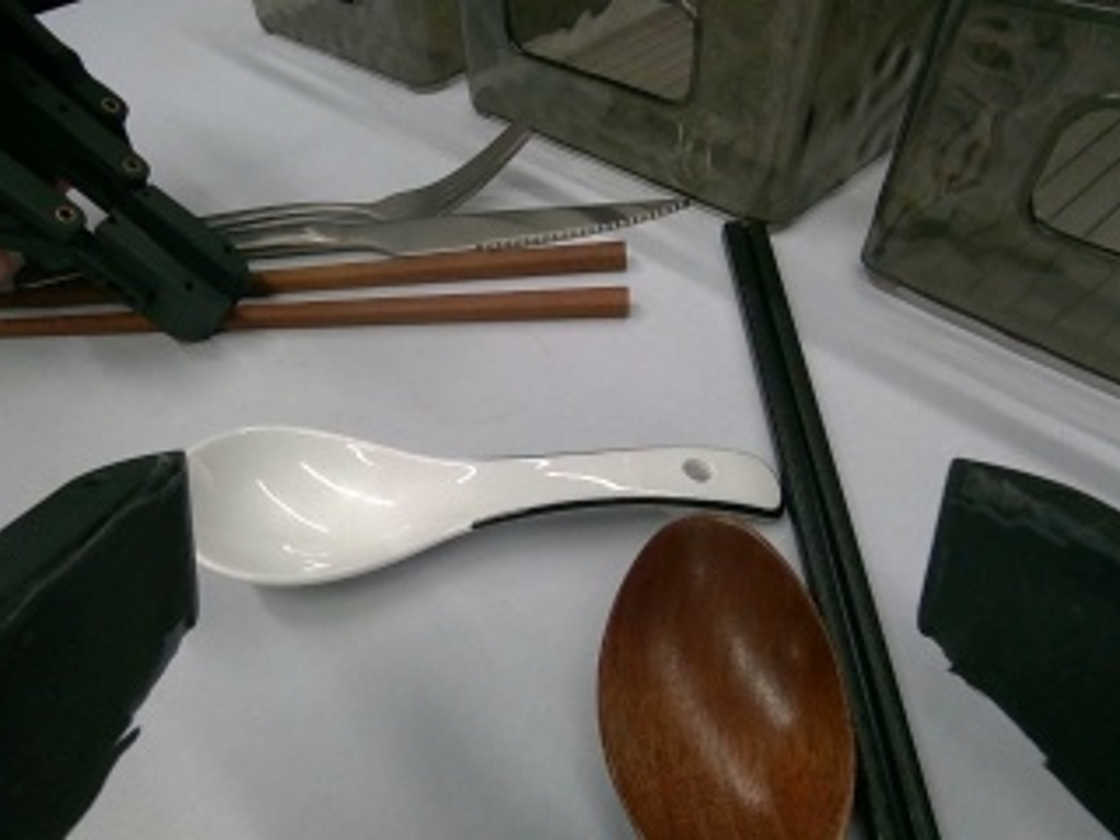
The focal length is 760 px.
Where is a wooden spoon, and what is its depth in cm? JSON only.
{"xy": [722, 712], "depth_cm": 13.2}
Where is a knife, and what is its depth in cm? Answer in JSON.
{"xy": [509, 229], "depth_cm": 24.9}
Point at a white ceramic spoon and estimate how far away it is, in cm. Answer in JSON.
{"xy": [316, 505], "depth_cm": 16.8}
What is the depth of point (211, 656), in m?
0.160
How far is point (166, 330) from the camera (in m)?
0.224
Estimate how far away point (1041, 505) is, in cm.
7.2
